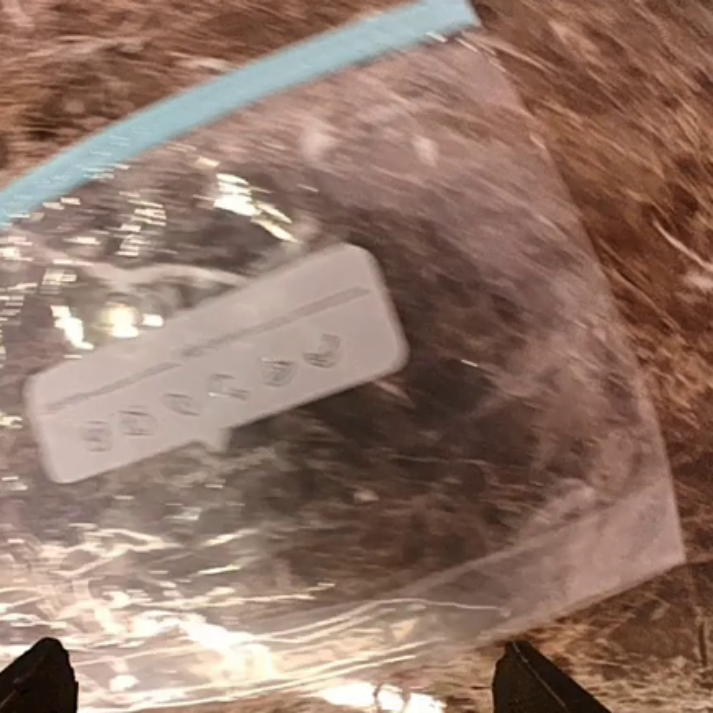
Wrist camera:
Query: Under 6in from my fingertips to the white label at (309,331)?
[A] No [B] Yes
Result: B
